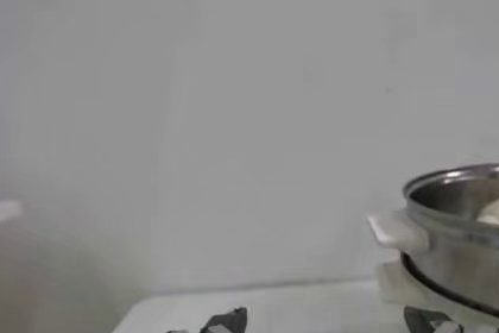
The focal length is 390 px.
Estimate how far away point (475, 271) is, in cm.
30.2
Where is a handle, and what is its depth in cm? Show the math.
Position in the image: (399, 234)
Edges: (374, 237), (422, 228)
Apparent span = sqrt((422 - 374)^2 + (237 - 228)^2) = 49 px
Real span: about 4.3 cm
Depth = focal length * real span / apparent span = 390 * 4.3 / 49 = 34.2 cm
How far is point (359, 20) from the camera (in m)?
0.588
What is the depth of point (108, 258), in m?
0.694
